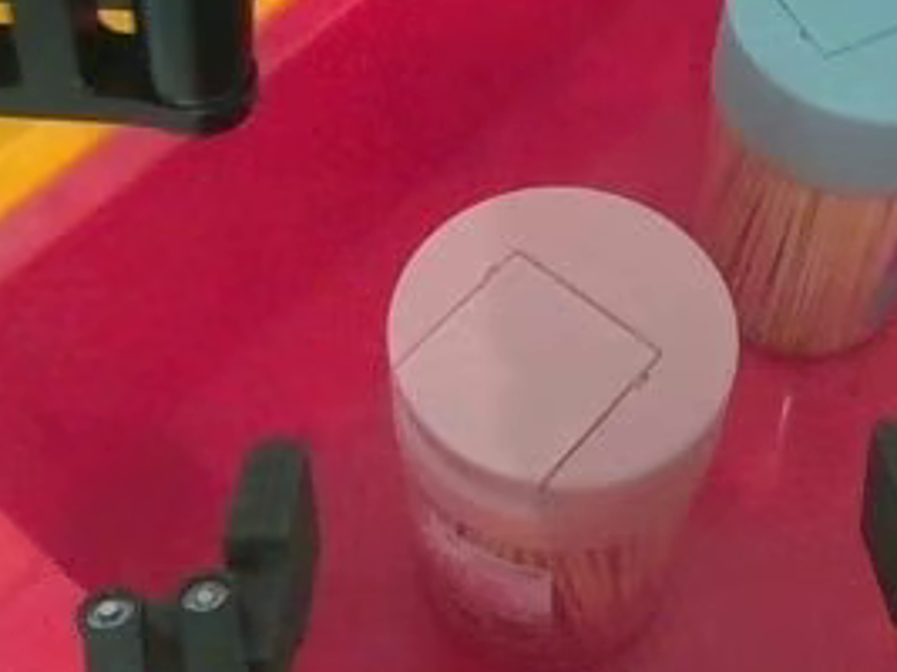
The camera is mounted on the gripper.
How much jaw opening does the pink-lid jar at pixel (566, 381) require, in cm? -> 4.7
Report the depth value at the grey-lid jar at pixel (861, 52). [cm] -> 21.9
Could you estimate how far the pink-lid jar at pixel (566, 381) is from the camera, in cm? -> 18.2
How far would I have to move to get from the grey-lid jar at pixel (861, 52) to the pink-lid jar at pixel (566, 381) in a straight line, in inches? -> 3.1
